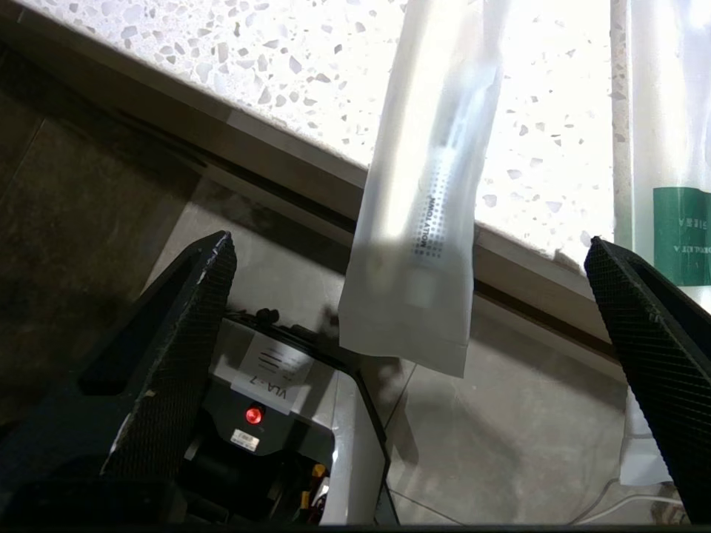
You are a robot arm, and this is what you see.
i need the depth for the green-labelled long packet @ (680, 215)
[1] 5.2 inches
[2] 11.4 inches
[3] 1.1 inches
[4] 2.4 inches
1
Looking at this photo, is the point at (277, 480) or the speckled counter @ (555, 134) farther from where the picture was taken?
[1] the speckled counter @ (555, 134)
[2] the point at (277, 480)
2
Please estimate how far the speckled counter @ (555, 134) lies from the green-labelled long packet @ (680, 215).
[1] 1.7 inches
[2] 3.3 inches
1
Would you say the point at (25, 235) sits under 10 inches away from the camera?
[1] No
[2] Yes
1
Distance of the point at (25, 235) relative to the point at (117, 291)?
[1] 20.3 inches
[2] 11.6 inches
2
